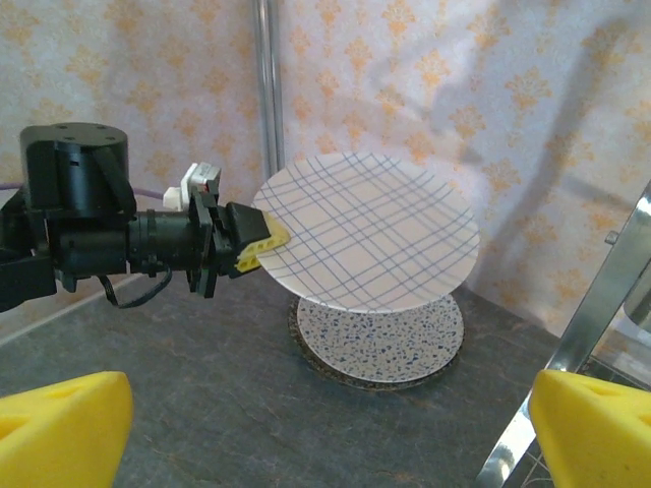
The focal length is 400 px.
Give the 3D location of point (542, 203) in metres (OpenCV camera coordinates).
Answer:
(0.300, -0.052, 0.556)

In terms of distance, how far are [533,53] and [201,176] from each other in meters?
0.425

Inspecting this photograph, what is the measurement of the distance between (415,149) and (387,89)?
10.9 centimetres

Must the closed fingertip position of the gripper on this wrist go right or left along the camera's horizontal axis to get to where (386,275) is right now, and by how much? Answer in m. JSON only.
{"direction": "right", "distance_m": 0.055}

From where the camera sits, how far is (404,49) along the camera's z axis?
60.3 cm

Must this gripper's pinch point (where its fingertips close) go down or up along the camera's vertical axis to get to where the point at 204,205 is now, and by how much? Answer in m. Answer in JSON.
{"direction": "up", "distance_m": 0.066}

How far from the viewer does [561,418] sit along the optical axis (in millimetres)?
82

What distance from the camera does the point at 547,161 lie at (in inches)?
20.77

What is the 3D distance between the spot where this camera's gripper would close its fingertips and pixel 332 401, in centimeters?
46.9

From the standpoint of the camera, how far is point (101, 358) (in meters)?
0.573

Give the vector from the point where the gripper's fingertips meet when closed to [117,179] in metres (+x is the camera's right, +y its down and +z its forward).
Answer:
(-0.164, -0.082, 0.211)

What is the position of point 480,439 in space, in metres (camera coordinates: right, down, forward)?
(0.187, 0.246, 0.488)

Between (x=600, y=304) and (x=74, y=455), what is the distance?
285mm

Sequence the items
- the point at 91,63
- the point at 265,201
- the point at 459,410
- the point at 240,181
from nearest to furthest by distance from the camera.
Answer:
the point at 265,201, the point at 459,410, the point at 91,63, the point at 240,181

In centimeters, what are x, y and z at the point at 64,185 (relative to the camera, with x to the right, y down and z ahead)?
(-19.6, -4.1, 29.1)

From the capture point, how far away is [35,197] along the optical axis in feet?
0.932

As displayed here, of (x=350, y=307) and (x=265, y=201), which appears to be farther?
(x=265, y=201)

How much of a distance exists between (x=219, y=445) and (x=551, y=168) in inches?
21.81

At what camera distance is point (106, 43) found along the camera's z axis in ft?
1.925

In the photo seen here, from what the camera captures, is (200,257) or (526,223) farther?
(526,223)

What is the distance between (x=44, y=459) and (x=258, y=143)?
860 mm

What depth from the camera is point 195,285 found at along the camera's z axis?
0.385m

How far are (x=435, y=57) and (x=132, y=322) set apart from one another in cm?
61.7

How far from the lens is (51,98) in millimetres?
568

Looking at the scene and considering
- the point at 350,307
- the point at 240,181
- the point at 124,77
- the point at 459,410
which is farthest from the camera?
the point at 240,181

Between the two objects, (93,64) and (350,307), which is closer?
(350,307)

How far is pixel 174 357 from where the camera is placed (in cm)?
57.8
